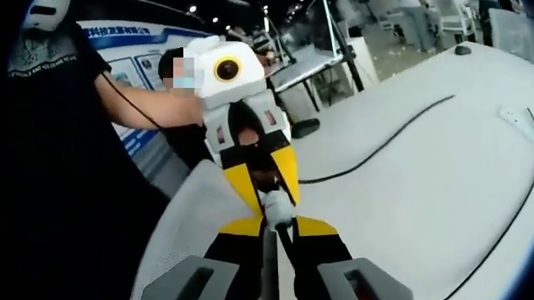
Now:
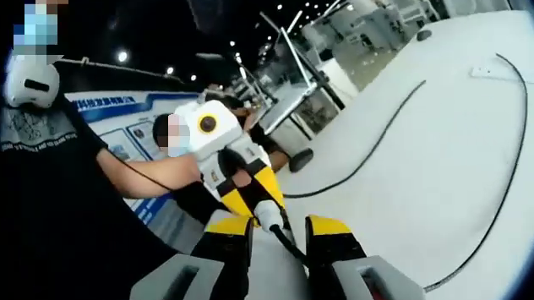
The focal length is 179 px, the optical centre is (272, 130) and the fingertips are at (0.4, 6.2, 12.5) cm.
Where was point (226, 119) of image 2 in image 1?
[251, 68]
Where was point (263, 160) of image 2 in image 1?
[285, 135]
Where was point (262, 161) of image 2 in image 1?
[284, 136]
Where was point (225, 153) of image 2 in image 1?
[238, 108]
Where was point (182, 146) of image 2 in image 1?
[190, 88]
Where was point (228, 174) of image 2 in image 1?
[235, 133]
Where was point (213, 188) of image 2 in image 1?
[214, 150]
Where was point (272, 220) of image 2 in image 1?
[280, 217]
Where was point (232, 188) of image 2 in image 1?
[241, 161]
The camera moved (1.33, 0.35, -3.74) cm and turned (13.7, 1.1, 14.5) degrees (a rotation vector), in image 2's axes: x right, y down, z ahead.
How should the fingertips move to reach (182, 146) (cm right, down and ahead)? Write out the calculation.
Match in image 1: (190, 88)
Lens distortion: too large to triangulate
Estimated depth ≈ 21.6 cm
Right of the camera ≈ -11.9 cm
Down from the camera ≈ 2.2 cm
From the fingertips = (right, down, depth) - fingertips = (-11.9, 2.2, 21.6) - (0.4, 6.2, 12.5) = (-12.3, -4.0, 9.1) cm
Is that point where the fingertips would close? no
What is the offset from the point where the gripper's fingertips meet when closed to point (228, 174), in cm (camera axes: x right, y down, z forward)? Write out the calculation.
Match in image 1: (235, 133)
Lens distortion: too large to triangulate
Estimated depth ≈ 20.4 cm
Right of the camera ≈ -5.2 cm
Down from the camera ≈ 5.3 cm
From the fingertips = (right, down, depth) - fingertips = (-5.2, 5.3, 20.4) - (0.4, 6.2, 12.5) = (-5.6, -0.9, 7.9) cm
Is that point where the fingertips would close? no
